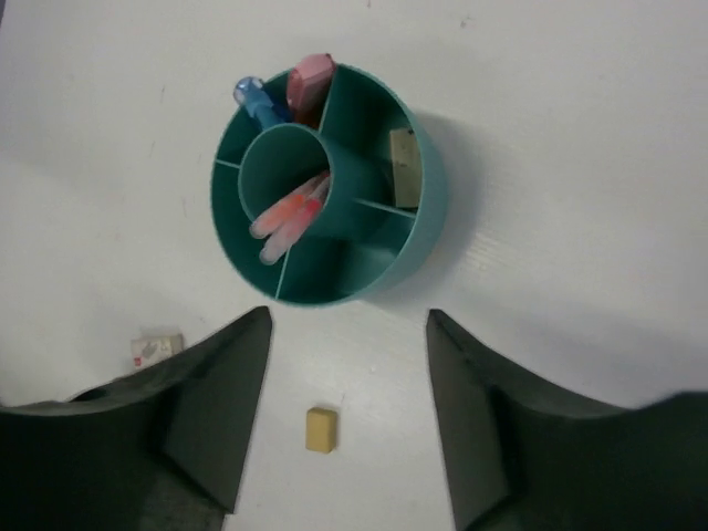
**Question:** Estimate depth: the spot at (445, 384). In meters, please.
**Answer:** Roughly 0.111 m.

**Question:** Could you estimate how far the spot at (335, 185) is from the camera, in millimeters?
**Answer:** Roughly 243 mm.

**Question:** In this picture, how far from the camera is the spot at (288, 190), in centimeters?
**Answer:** Roughly 29.6 cm.

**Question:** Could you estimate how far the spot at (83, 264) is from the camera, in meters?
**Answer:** Roughly 0.483 m.

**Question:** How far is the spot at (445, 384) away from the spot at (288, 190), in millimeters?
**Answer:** Roughly 214 mm.

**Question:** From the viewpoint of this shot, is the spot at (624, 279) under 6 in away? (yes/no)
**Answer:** No.

